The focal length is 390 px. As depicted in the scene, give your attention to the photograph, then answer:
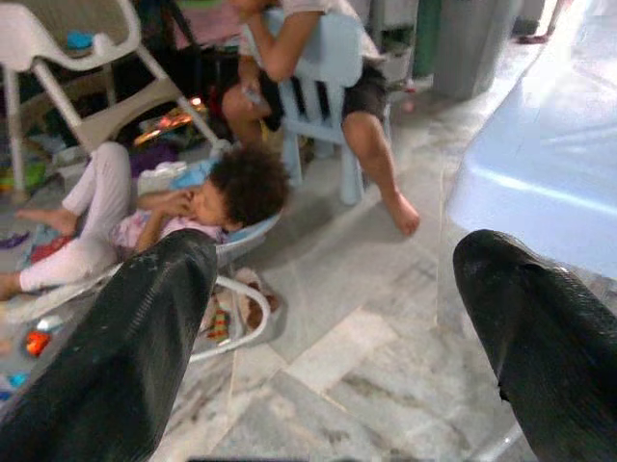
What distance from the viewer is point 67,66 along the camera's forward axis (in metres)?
1.044

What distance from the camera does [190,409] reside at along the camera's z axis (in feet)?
2.723

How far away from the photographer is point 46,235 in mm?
954

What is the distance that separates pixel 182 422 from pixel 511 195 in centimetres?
82.1

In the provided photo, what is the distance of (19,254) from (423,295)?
1.162 m

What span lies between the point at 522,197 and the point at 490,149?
0.040 meters

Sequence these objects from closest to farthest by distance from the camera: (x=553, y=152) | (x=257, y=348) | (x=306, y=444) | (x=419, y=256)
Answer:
(x=553, y=152), (x=306, y=444), (x=257, y=348), (x=419, y=256)

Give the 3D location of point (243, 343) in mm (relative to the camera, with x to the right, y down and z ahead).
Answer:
(-156, 257, 896)

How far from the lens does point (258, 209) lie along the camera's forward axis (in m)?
0.824

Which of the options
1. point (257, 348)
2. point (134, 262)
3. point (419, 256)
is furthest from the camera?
point (419, 256)

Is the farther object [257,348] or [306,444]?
[257,348]

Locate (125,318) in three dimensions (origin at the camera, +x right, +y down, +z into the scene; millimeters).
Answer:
(-29, 13, 60)

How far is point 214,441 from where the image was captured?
0.784m

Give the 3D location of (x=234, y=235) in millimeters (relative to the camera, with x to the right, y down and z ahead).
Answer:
(-166, 10, 845)

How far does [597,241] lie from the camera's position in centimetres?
20.0

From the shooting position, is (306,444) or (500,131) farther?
(306,444)

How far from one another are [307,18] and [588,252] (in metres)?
0.875

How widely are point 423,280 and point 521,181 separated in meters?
0.887

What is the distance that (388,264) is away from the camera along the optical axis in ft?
3.635

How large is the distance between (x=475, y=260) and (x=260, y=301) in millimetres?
789

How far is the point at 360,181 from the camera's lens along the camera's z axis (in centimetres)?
125.8

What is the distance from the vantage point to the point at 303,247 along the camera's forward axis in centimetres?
116.3

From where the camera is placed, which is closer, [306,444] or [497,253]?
[497,253]
